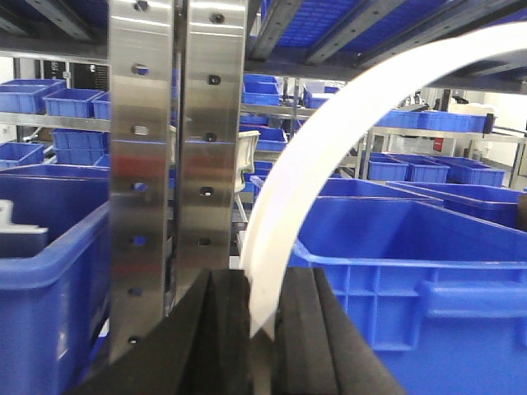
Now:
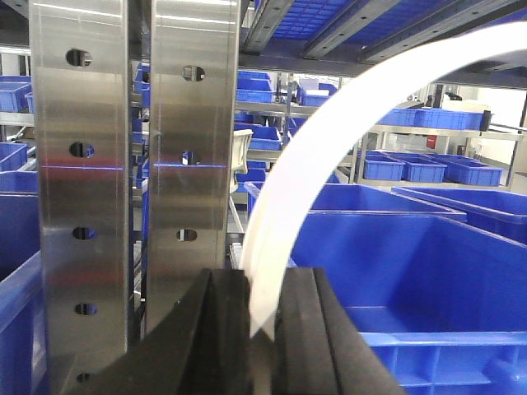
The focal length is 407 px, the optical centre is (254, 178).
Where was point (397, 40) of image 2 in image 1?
[386, 49]
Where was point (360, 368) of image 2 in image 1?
on the gripper
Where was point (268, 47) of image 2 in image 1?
[272, 54]
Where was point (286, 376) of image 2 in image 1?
on the gripper
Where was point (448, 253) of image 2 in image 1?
[423, 231]
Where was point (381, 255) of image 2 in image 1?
[367, 234]
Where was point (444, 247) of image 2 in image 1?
[420, 226]
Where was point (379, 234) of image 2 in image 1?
[365, 216]
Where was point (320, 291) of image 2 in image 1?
on the gripper
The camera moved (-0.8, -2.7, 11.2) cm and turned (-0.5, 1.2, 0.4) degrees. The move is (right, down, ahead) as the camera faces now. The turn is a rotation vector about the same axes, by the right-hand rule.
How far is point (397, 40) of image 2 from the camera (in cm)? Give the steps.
Same point in image 1: (386, 49)
Lens distortion: small
With the camera's turn undone = (386, 49) rotated by (0.5, -1.2, -0.4) degrees = (376, 45)
Parallax in x = 376 - 397 = -21 px
Pixels from centre = 376 - 254 = 122 px
Depth = (focal length · move right - pixels from centre · move ahead) / parallax = (407 · (-0.8) - 122 · 11.2) / (-21) = (-325.6 - 1366.4) / (-21) = -1692 / (-21) = 80.6 cm
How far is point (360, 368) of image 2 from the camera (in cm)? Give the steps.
Same point in image 1: it moves with the camera, so can't triangulate
Depth ≈ 7.6 cm
